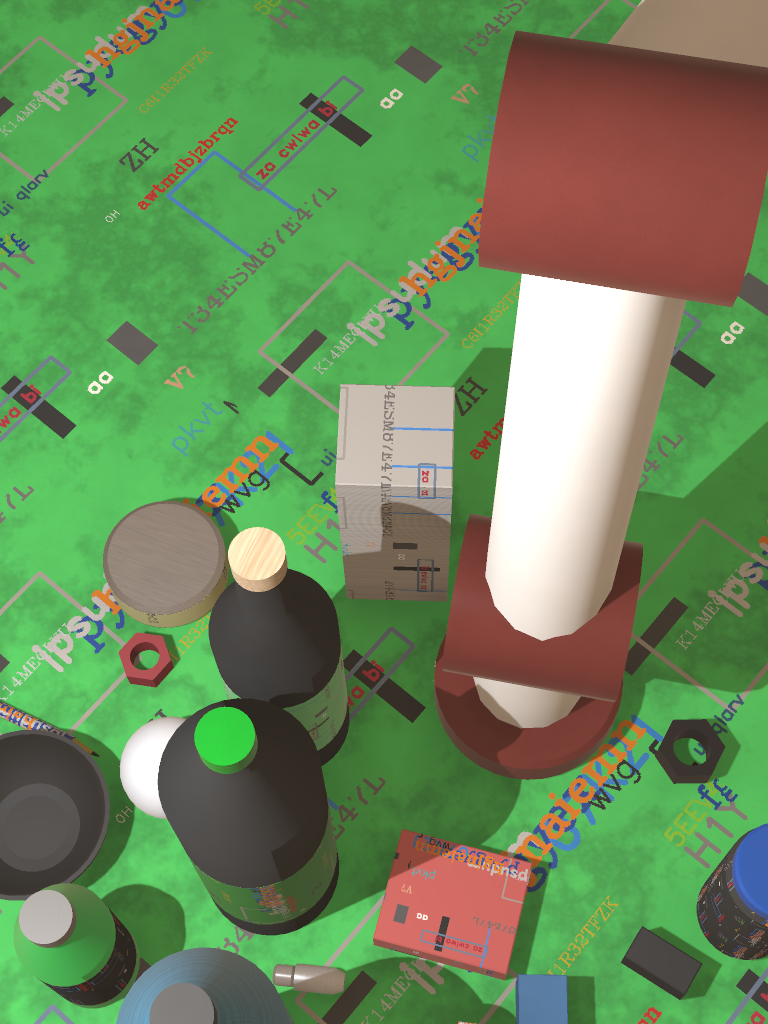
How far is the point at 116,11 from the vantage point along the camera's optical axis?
55.76 inches

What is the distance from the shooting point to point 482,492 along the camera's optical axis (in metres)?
1.24

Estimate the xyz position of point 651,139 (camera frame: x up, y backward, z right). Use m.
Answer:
(0.141, -0.647, 0.101)

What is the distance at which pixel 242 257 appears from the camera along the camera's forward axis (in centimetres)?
131.9

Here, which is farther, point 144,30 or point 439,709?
point 144,30

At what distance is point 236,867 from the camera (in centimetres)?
92.1

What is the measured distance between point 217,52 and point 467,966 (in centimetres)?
75.6

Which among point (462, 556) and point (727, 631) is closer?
point (462, 556)

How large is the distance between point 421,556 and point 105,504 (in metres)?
0.25

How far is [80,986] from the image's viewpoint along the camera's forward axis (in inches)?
39.97

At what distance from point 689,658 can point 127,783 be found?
39.2cm

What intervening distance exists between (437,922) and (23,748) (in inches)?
11.68

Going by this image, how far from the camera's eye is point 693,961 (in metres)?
1.08

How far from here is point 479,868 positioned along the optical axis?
3.615 ft

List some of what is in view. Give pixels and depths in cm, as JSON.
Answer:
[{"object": "plug", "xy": [309, 978], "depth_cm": 108.6}, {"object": "block", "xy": [661, 963], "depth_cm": 107.7}]

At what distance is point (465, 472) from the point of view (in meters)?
1.24

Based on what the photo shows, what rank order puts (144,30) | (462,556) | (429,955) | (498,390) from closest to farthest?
(462,556) → (429,955) → (498,390) → (144,30)

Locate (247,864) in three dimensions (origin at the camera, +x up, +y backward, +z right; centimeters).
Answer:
(-18.8, -91.4, -7.3)
